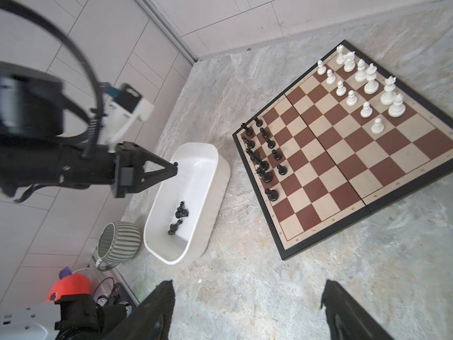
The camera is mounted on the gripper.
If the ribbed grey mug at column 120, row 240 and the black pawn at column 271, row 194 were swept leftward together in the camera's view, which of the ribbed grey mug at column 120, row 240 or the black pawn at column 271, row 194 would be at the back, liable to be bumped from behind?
the black pawn
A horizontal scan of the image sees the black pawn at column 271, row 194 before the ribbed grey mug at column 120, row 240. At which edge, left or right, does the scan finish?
left
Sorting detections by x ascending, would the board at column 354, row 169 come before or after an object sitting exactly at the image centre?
after
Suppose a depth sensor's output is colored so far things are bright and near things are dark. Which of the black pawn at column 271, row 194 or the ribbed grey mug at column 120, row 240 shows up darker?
the black pawn
